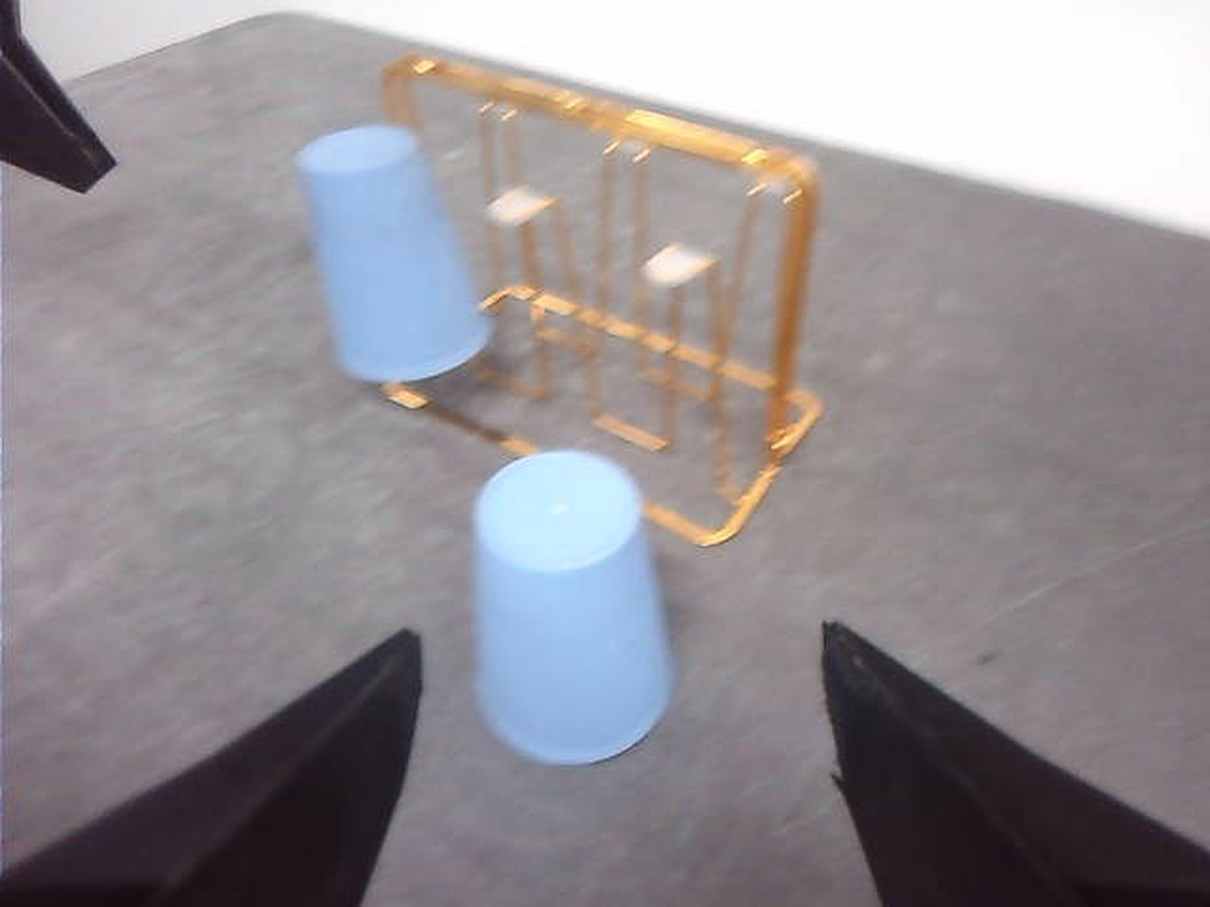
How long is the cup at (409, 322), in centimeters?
approximately 12.2 centimeters
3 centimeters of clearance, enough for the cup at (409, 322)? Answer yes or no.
no
